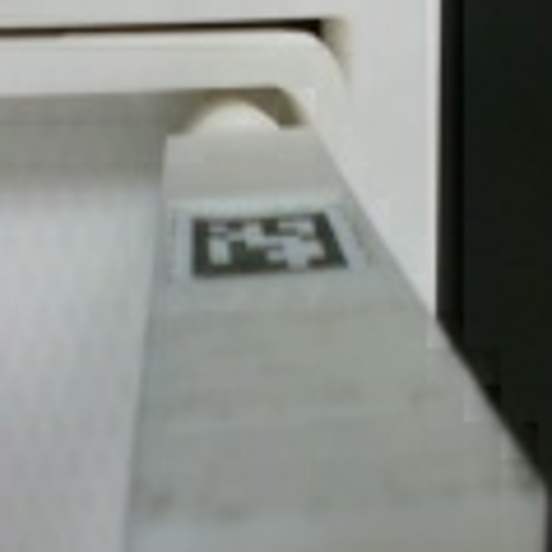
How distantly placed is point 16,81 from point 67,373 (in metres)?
0.050

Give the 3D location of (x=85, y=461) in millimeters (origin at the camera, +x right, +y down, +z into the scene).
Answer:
(-49, 27, 188)

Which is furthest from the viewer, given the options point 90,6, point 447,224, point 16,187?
point 447,224

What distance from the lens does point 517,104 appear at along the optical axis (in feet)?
0.657

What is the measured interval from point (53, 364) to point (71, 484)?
19 mm

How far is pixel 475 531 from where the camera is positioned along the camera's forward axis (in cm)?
6.1

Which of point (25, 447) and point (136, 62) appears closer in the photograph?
point (136, 62)

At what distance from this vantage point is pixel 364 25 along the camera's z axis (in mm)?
161

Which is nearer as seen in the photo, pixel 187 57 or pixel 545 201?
pixel 187 57

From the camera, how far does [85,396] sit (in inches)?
7.32

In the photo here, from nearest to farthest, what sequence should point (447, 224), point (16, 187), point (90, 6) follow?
point (90, 6) < point (16, 187) < point (447, 224)

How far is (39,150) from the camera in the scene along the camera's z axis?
178mm

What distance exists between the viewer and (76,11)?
15.1 centimetres

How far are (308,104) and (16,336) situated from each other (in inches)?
3.19

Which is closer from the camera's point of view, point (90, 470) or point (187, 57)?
point (187, 57)

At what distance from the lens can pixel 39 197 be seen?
0.587ft

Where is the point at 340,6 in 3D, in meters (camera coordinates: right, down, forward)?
(0.014, -0.033, 0.160)

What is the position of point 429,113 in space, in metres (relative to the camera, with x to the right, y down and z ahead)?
(0.034, -0.021, 0.165)

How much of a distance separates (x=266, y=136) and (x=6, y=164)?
7.0 cm

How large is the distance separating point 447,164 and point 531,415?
0.048 metres

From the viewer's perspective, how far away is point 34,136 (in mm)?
177

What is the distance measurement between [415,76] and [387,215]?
0.018m

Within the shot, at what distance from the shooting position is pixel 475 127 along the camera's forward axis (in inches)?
7.84
